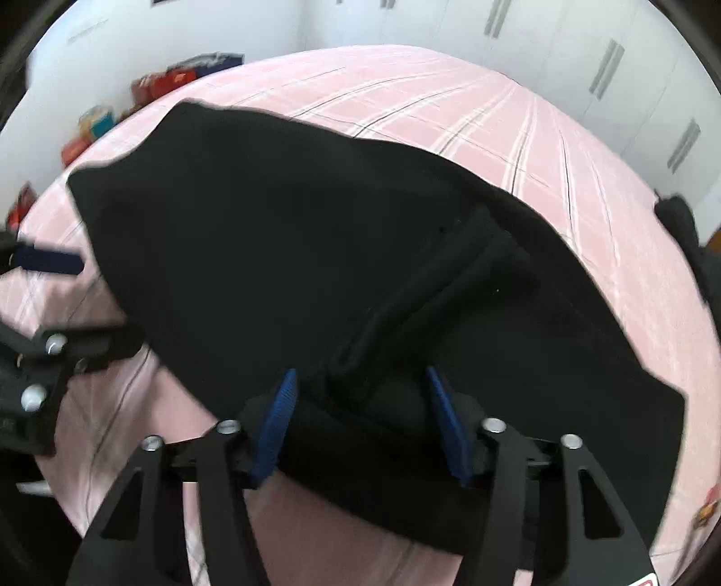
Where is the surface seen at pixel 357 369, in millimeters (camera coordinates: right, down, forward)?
(-2, 28, 118)

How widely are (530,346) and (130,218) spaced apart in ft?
0.951

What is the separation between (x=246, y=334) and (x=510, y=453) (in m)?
0.127

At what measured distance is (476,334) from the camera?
13.8 cm

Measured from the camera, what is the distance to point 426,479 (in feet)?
0.349

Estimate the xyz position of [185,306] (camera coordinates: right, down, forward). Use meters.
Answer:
(-0.100, 0.001, 0.135)

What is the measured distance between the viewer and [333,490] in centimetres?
10.6

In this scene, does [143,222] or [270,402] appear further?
[143,222]

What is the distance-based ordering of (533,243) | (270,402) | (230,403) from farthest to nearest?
(533,243) → (230,403) → (270,402)

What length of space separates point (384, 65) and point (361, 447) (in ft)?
2.527

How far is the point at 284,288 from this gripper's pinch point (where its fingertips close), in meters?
0.064

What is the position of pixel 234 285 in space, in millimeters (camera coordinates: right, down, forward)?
(-71, -10, 142)

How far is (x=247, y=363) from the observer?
12.7 cm

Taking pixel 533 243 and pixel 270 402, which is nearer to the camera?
pixel 270 402

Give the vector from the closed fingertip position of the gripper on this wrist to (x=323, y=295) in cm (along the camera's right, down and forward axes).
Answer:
(-2.1, -4.1, 1.5)

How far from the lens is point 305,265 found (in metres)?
0.149

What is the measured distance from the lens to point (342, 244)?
155 mm

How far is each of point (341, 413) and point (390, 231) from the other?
104 millimetres

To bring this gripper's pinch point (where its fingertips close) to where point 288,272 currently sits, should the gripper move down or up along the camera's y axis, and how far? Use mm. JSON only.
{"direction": "up", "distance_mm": 53}

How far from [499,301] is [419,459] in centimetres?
9.5

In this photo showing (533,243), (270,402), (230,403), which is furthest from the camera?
(533,243)

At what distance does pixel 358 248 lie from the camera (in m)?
0.155

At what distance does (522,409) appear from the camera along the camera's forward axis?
0.123 metres

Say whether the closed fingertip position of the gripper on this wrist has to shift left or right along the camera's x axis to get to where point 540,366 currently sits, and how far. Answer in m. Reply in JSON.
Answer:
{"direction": "right", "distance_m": 0.103}

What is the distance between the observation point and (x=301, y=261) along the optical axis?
0.150 meters

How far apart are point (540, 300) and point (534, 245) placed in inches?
1.75
